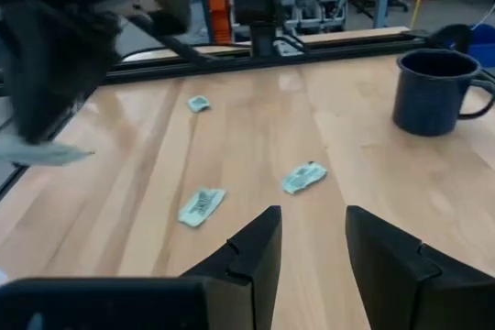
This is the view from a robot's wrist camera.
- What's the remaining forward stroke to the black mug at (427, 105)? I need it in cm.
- 29.3 cm
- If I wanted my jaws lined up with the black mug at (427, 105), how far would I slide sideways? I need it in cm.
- 17.6 cm to the right
